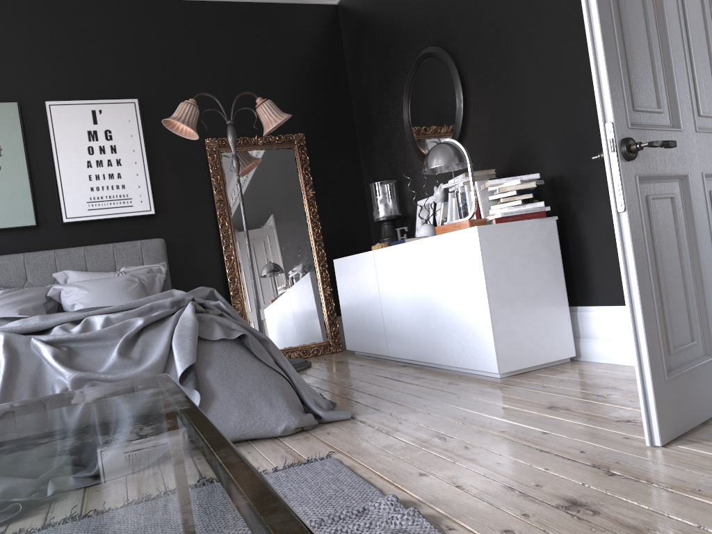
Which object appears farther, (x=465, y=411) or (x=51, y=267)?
(x=51, y=267)

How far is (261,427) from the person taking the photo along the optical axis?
9.45ft

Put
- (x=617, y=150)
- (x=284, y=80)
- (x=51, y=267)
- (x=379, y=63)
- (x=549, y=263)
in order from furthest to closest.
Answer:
(x=284, y=80), (x=379, y=63), (x=51, y=267), (x=549, y=263), (x=617, y=150)

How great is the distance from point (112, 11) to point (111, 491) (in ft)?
19.9

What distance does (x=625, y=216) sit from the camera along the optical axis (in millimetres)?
2023

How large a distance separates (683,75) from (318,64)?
4511mm

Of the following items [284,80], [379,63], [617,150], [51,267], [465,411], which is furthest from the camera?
[284,80]

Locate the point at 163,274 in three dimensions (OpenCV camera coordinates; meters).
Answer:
(-1.63, -0.04, 5.20)

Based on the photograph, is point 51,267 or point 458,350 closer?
point 458,350

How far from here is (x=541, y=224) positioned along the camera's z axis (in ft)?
11.9

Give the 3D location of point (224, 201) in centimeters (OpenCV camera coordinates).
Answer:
(-124, -73, 578)

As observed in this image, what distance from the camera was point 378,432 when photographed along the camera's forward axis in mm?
2765

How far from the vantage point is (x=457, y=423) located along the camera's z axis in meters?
2.71

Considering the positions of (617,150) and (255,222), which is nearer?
(617,150)

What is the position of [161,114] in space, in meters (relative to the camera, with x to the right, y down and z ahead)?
(-1.80, -1.52, 5.70)

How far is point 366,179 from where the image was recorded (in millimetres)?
6354

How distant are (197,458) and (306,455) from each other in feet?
6.83

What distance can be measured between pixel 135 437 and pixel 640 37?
224cm

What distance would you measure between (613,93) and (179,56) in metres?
4.75

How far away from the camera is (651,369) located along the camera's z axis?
202cm

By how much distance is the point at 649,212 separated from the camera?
2.13 meters

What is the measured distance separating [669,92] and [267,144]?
4267 millimetres

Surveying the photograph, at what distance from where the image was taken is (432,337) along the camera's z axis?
4.12m
